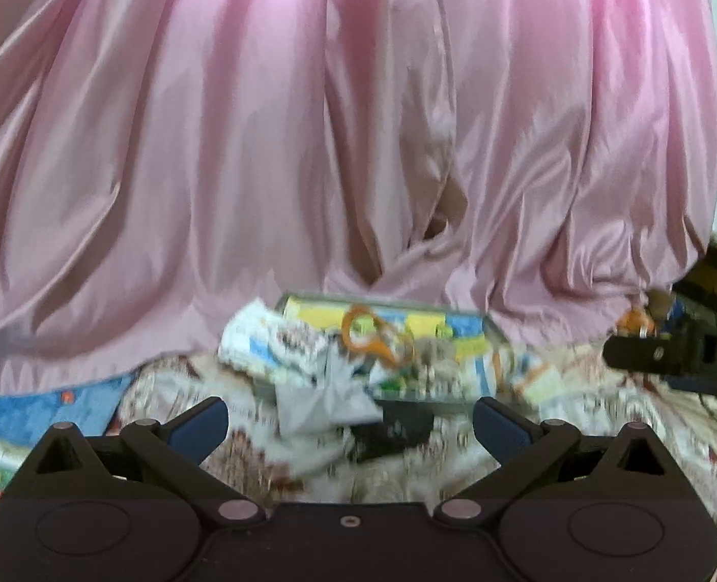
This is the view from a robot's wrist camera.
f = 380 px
**Tell me how far into the scene pixel column 516, row 397 sits, measured from the camera.**
41.0 centimetres

**Next, the distance between the patterned bedspread located at column 453, row 472 and pixel column 532, row 475. If it isn't there, say 'unknown'.**
30.2 centimetres

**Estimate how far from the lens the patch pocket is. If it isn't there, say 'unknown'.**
unknown

**Find the pink satin drape and give the pixel. If it isn't there, say 'unknown'.**
column 244, row 136

